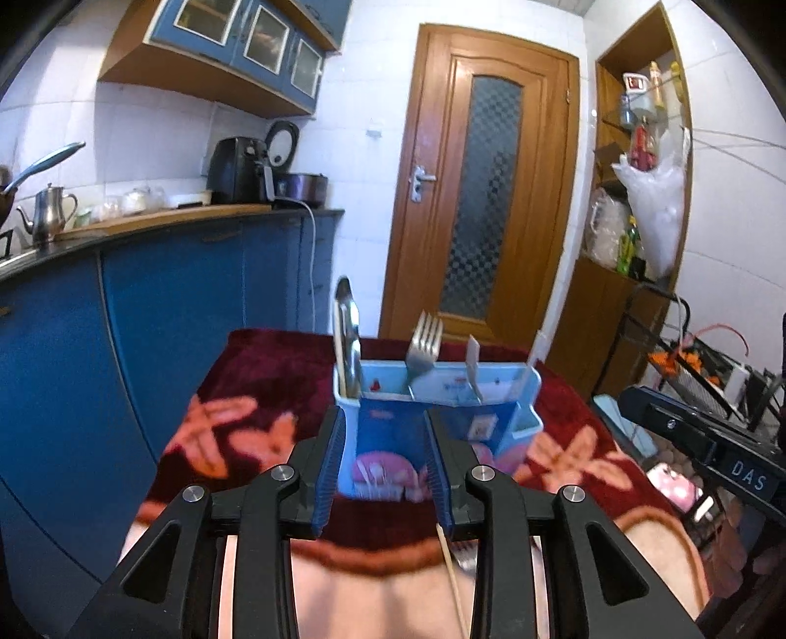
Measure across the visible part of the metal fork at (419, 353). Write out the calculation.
Real span ≈ 2.8 cm
Edge pixels: (407, 350), (436, 359)
Span in the image = √((436 − 407)² + (359 − 350)²) = 30 px
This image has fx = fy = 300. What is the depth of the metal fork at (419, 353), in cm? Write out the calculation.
Depth = focal length × real span / span in the image = 300 × 2.8 / 30 = 28.0 cm
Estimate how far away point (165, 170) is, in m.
0.813
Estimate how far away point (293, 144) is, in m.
1.292
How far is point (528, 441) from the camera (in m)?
0.247
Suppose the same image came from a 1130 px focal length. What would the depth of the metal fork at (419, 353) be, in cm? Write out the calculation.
Depth = focal length × real span / span in the image = 1130 × 2.8 / 30 = 105.5 cm
